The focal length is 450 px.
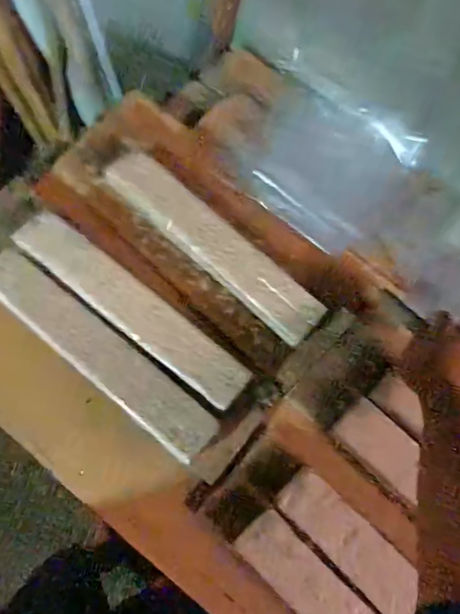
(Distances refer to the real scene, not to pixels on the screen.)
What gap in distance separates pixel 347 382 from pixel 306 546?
22.1cm

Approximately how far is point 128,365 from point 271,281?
0.235 meters

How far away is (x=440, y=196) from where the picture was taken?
757 mm

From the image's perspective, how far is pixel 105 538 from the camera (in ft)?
1.745

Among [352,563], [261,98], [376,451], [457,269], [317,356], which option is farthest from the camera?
[261,98]

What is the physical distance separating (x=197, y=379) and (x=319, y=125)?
18.99 inches

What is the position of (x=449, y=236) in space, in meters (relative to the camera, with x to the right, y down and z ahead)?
(0.345, -0.101, 0.754)

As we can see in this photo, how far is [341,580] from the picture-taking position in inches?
19.63

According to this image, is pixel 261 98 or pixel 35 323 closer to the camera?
pixel 35 323

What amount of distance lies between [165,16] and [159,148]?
1.257 ft

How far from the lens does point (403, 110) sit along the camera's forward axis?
76.4cm

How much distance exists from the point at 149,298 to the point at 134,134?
30.9 centimetres

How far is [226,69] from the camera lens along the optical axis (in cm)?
86.3

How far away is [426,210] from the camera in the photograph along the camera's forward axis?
770mm

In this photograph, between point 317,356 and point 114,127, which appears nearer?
point 317,356

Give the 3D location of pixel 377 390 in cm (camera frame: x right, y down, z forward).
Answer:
(19.2, 11.4, 58.3)

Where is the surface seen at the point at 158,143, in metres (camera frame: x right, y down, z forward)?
(-0.119, -0.254, 0.773)

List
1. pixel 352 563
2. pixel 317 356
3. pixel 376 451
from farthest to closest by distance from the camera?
pixel 317 356, pixel 376 451, pixel 352 563

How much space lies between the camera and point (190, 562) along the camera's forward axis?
541mm

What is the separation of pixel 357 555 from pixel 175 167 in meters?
0.626

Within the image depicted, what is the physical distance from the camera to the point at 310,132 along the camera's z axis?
801 mm

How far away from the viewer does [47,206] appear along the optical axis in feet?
2.218

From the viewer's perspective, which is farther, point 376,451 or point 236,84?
point 236,84
